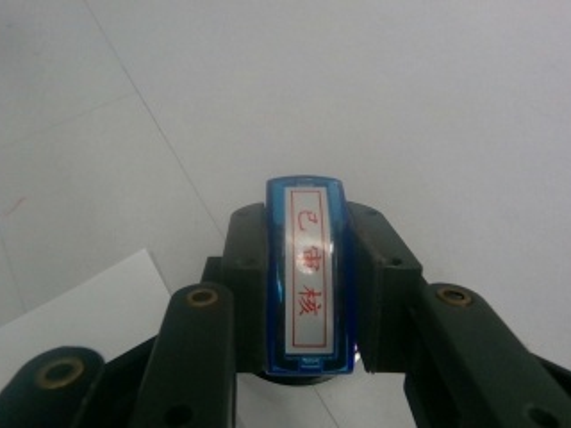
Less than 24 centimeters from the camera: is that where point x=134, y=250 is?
Yes.
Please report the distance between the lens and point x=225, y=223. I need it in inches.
~7.4 inches.
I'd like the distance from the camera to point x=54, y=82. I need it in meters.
~0.222 meters.
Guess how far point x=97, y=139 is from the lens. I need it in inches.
~8.1 inches.
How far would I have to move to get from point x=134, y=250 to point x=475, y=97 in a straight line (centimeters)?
~21.0 centimeters.
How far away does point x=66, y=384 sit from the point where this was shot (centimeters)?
~5.4 centimeters.
